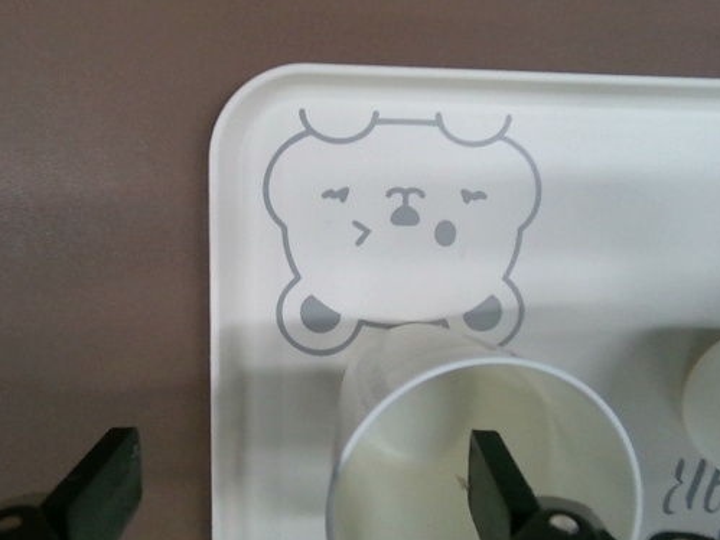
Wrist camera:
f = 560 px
point <479, 358> depth (from camera) (mm): 149
camera-to-point <354, 26> distance (mm): 200
point <277, 422> distance from viewpoint (mm): 211
point <375, 461> range from camera (mm): 216
